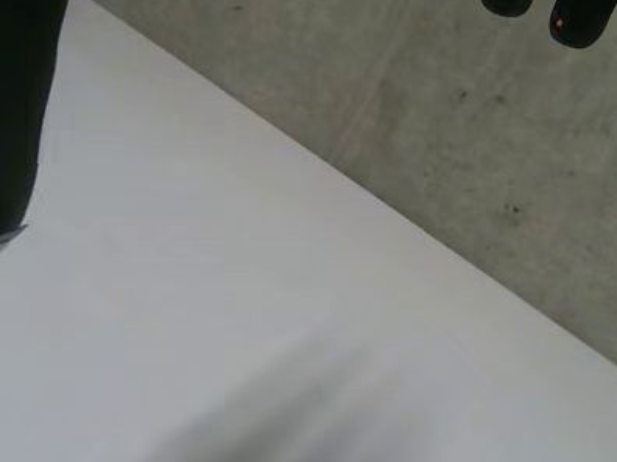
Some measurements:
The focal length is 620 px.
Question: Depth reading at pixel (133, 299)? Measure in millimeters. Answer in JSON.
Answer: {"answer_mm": 376}

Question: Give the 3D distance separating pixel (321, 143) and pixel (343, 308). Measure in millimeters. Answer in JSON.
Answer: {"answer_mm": 318}

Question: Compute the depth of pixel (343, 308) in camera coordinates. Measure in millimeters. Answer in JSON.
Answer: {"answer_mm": 474}

